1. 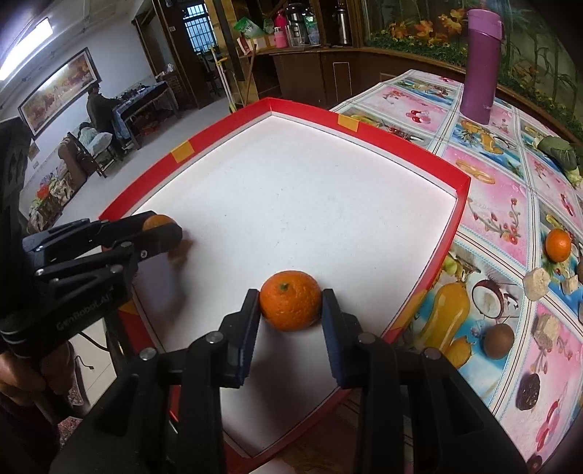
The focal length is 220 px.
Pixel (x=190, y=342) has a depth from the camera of 12.7cm.
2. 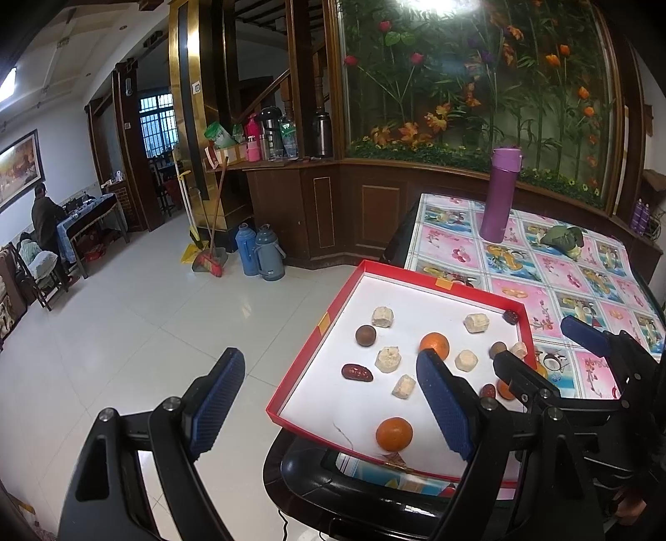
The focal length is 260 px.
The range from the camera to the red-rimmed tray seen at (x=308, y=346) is 26.5cm.
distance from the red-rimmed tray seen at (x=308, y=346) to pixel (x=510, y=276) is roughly 39.6cm
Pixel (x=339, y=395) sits 24.1cm from the camera.
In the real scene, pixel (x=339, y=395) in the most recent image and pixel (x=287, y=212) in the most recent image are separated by 150.2cm, point to point.
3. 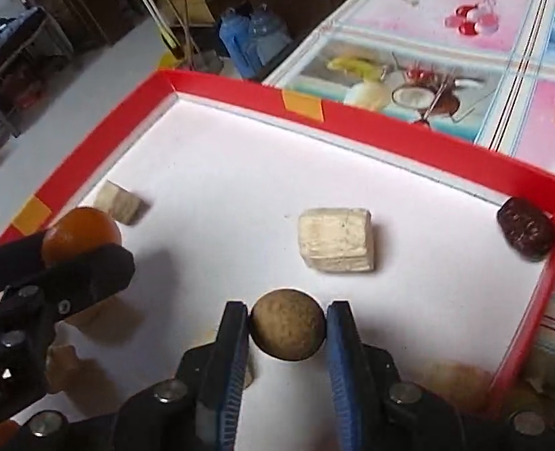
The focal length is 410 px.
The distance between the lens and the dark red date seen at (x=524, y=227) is 13.4cm.
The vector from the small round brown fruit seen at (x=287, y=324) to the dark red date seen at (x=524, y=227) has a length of 9.4cm.
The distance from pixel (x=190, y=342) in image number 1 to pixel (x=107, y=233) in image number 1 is 10.1cm.
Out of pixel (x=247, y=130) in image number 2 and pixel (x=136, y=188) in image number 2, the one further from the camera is pixel (x=136, y=188) in image number 2.
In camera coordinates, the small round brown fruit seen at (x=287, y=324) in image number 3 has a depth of 11.5cm.
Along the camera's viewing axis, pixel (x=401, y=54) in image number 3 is 24.5cm out.
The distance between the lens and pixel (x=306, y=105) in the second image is 132.2cm.
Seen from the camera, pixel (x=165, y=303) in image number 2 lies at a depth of 161.6cm.
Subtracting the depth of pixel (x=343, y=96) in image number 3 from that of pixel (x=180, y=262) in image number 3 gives -4.2cm.
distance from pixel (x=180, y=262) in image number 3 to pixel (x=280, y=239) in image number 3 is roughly 5.1cm
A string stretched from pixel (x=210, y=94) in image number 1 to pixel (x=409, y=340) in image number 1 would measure 401.2cm.
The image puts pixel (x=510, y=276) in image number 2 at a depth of 40.2cm.
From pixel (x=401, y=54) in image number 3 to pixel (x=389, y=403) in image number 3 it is 23.2cm.
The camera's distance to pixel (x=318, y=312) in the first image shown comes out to 11.2cm.
